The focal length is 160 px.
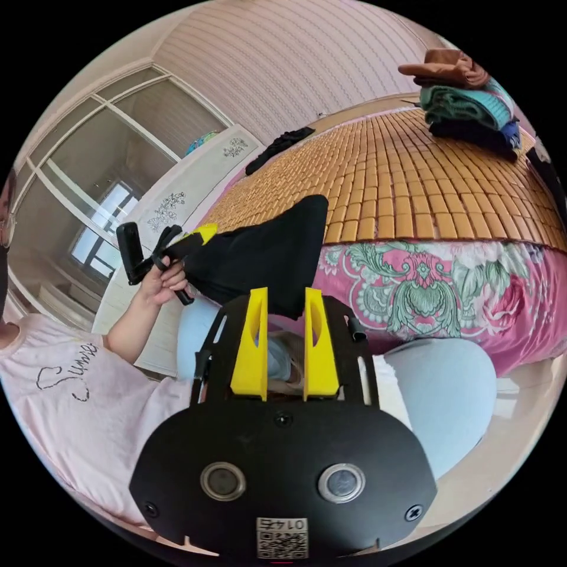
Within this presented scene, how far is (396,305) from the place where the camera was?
0.161 metres

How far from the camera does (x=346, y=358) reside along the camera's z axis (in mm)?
68

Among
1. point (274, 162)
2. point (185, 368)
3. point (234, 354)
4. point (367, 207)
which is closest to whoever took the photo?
point (234, 354)

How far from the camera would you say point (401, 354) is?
0.527 ft

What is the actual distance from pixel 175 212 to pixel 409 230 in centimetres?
148.0

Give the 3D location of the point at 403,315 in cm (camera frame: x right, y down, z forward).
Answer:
(13.3, 3.0, 15.7)

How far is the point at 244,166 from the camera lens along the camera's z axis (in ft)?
4.710

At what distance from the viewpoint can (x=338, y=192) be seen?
0.279 meters

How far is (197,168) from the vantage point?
3.702 ft

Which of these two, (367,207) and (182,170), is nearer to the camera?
(367,207)

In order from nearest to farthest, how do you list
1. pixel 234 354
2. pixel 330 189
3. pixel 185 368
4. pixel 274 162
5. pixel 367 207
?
pixel 234 354 → pixel 367 207 → pixel 330 189 → pixel 185 368 → pixel 274 162

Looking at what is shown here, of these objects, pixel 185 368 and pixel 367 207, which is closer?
pixel 367 207

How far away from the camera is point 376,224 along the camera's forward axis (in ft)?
0.656

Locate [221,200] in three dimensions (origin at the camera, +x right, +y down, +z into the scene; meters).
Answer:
(-0.484, -0.671, 1.107)

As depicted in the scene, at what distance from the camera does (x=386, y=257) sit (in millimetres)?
177

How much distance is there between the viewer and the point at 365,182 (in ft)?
0.816

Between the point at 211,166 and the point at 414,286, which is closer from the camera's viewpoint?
the point at 414,286

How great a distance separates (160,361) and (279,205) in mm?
1699

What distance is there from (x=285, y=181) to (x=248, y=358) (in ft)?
1.844

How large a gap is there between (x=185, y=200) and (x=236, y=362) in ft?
5.010

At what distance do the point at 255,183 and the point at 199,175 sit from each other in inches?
34.38

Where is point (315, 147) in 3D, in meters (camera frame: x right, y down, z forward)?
(0.124, -0.569, 0.521)

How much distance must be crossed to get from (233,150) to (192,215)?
0.875 m
